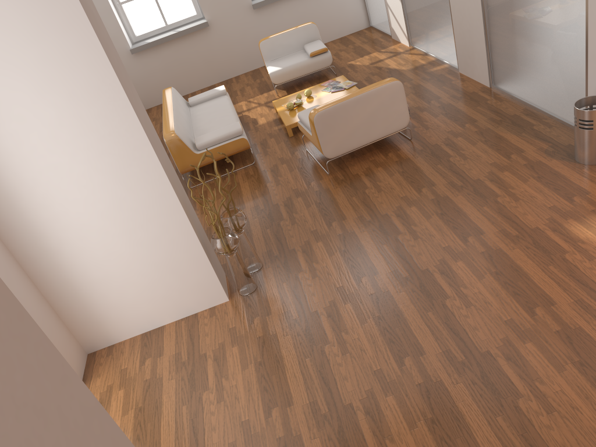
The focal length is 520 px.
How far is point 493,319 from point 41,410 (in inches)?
99.9

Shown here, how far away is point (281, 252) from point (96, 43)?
206cm

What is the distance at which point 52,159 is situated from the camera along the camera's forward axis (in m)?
3.08

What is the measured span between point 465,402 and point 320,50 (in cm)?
565

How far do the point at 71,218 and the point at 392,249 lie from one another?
2201 millimetres

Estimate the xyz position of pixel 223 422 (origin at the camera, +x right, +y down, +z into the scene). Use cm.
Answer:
(-42, 114, 295)

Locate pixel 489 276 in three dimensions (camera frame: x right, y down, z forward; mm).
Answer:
(1210, 333, 3267)

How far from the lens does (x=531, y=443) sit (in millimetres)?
2341

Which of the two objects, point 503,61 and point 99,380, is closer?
point 99,380

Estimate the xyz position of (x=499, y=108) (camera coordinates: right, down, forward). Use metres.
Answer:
(1.98, -1.13, 5.08)

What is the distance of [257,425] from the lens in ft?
9.39

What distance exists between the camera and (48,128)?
2.99m

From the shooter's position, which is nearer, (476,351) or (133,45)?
(476,351)

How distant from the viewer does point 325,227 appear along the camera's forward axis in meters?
4.27

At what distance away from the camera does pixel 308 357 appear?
10.4 ft

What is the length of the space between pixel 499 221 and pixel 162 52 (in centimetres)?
668

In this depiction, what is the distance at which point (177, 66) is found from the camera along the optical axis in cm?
866

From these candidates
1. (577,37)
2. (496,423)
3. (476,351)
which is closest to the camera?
(496,423)

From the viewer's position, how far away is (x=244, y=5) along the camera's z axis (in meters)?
8.41

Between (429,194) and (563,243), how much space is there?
116cm

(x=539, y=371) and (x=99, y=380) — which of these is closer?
(x=539, y=371)

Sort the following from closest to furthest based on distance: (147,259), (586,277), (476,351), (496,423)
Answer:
1. (496,423)
2. (476,351)
3. (586,277)
4. (147,259)

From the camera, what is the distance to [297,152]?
18.5 feet
